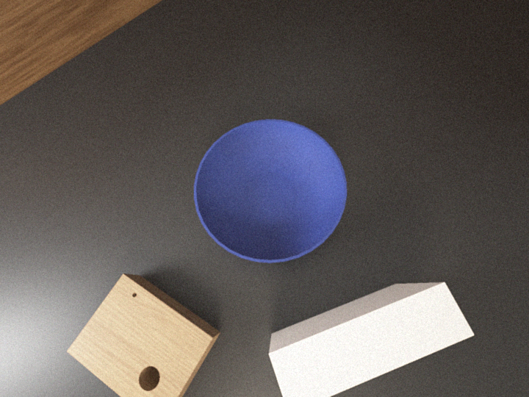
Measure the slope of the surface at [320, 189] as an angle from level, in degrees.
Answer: 39
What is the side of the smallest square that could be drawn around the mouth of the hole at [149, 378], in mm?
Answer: 24
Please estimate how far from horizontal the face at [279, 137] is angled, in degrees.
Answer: 52
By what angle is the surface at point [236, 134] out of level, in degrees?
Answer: 70
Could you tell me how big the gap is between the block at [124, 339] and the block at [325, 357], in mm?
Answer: 65
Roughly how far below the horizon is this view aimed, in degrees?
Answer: 71
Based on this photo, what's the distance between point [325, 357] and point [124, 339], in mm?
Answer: 225
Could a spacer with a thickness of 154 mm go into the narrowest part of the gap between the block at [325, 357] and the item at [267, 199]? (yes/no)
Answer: No.
